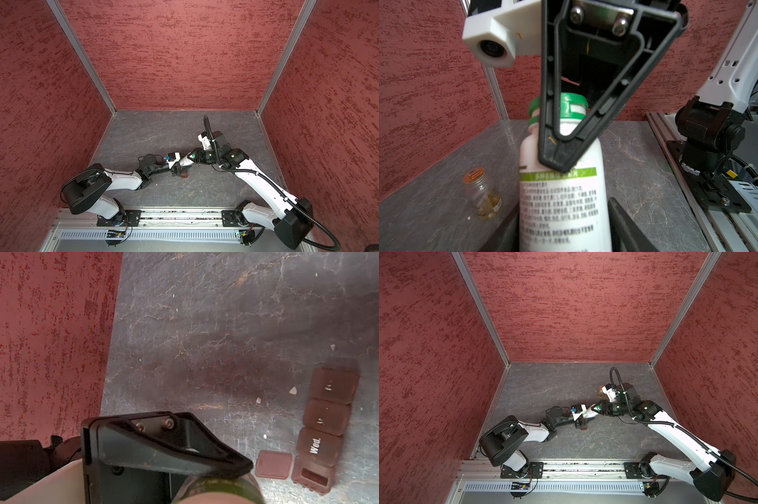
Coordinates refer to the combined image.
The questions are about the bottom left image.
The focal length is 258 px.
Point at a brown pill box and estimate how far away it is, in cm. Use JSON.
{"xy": [326, 427], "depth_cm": 25.0}
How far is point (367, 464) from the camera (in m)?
0.244
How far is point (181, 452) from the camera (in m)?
0.129
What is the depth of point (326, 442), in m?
0.250
